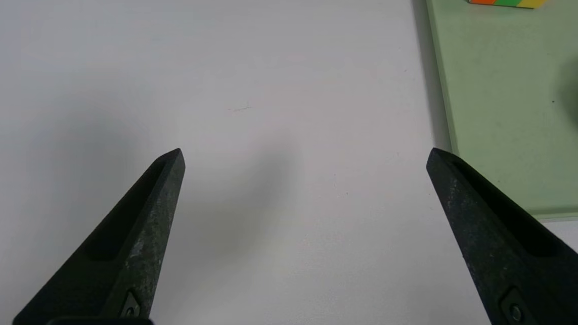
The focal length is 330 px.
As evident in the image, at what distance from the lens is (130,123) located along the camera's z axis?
23.5 centimetres

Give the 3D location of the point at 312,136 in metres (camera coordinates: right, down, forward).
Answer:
(0.017, -0.019, 0.240)

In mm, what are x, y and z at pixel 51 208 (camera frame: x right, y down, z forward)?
(-167, 32, 220)

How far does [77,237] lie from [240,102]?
148mm

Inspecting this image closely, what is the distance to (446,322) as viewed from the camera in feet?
0.713

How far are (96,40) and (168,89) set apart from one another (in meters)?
0.071

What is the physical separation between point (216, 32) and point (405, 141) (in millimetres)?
167

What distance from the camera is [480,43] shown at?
26.2cm

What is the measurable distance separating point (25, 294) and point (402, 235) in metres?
0.257

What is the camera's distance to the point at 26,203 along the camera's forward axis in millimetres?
220

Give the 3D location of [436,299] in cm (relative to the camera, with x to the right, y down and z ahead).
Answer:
(9.9, 9.2, 22.0)

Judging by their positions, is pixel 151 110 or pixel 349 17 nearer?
pixel 151 110

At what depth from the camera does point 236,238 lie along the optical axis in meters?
0.222

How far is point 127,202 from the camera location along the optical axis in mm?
87

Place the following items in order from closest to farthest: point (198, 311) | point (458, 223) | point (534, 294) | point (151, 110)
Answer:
point (534, 294) → point (458, 223) → point (198, 311) → point (151, 110)

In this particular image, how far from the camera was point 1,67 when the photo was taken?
0.240 meters

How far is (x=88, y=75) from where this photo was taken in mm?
242

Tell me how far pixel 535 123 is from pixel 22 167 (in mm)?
378

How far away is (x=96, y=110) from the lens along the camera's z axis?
0.236 m

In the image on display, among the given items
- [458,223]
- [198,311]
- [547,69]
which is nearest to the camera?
[458,223]

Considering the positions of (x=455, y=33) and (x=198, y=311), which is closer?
(x=198, y=311)

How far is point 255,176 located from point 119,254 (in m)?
0.161

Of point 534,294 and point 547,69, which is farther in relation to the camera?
point 547,69
